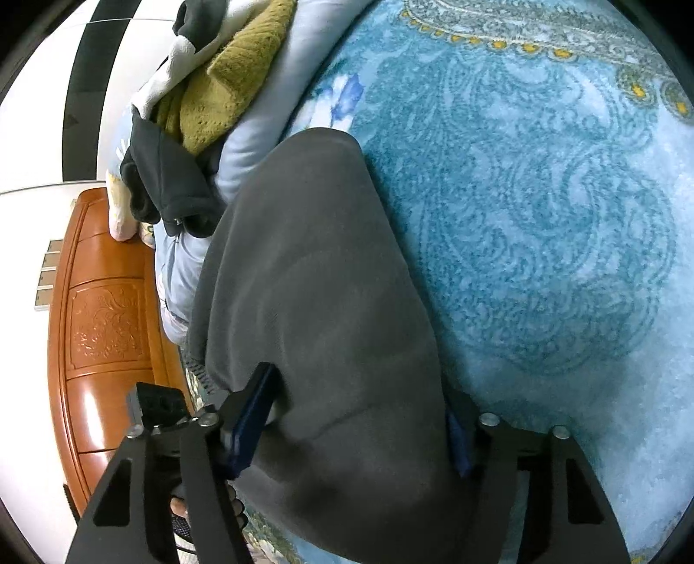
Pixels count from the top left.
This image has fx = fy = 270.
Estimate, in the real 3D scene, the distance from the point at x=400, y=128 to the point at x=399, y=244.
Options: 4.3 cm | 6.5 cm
6.5 cm
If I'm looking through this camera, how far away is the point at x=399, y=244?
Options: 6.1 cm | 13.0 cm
13.0 cm
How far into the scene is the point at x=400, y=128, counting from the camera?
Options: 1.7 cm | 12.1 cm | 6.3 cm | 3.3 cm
12.1 cm
